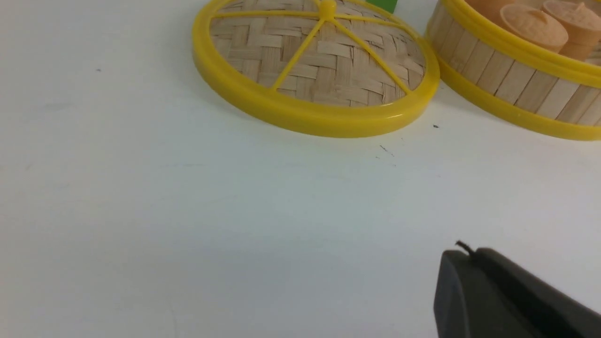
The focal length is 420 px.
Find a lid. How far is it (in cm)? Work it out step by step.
Location: (314, 61)
Edges: (197, 69), (439, 69)
Size in pixels = 439 - 197 = 242 px
Actual size ≈ 21.2 cm
Distance from the camera = focal length * actual size / size in pixels = 420 * 21.2 / 242 = 36.8 cm
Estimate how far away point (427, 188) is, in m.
0.296
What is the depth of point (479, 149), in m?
0.338
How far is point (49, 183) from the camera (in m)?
0.242
